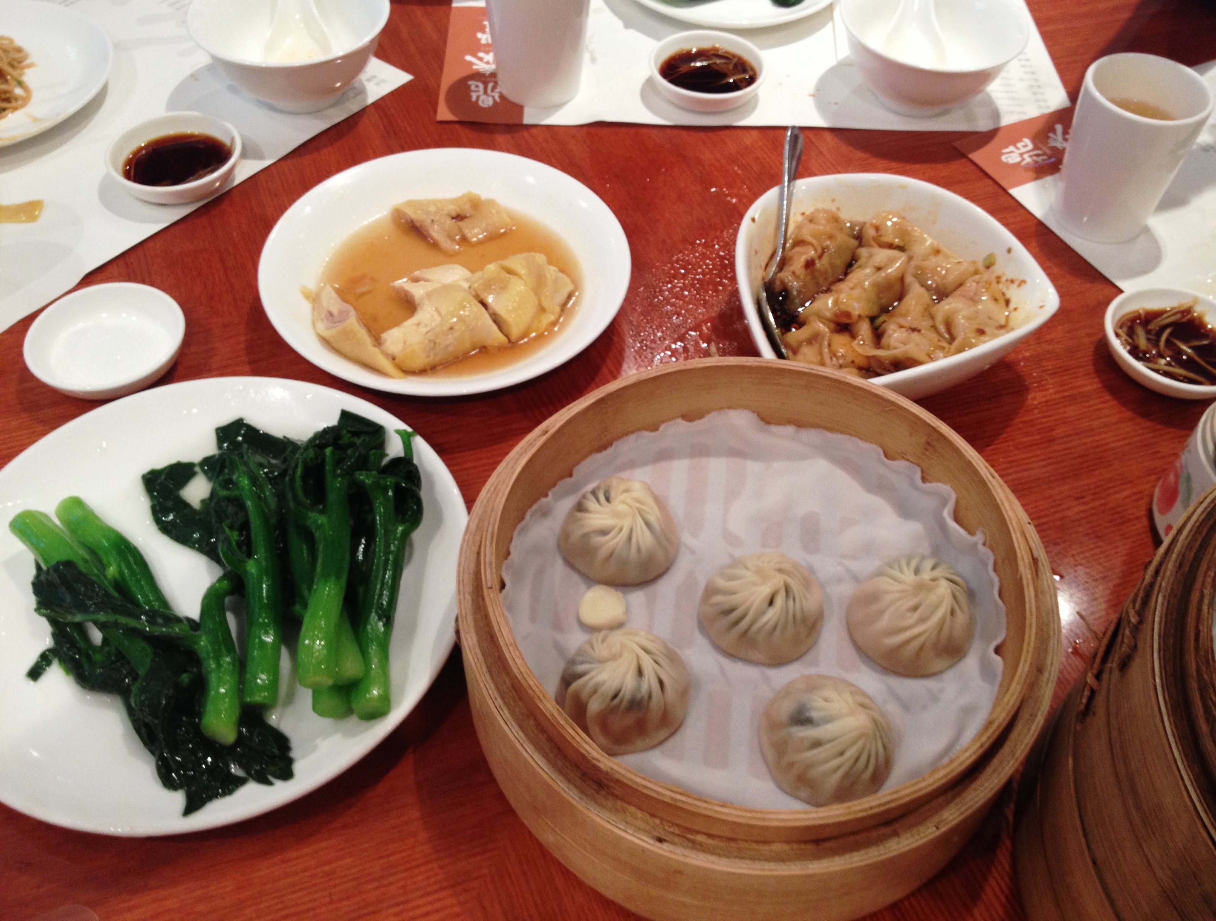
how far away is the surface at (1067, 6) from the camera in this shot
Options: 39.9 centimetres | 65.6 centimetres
65.6 centimetres
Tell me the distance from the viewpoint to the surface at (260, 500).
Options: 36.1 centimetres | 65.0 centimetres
36.1 centimetres
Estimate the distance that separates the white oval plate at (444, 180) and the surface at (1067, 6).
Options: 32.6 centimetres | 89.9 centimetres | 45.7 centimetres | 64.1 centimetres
45.7 centimetres
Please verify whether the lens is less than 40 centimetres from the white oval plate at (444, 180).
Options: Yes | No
No
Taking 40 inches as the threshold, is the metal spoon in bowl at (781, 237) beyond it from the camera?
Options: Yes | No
No
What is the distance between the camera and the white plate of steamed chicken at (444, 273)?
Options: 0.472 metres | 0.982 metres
0.472 metres
